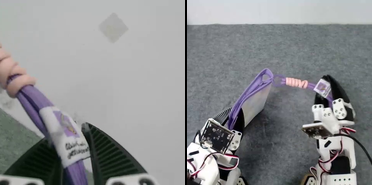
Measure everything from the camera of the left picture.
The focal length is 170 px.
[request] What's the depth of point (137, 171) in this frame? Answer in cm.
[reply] ~8.0cm.
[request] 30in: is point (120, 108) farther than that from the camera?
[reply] Nope.
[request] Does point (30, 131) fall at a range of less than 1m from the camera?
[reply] Yep.
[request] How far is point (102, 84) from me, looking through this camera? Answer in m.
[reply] ~0.472m.
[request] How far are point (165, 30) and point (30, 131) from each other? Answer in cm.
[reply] ~44.8cm.
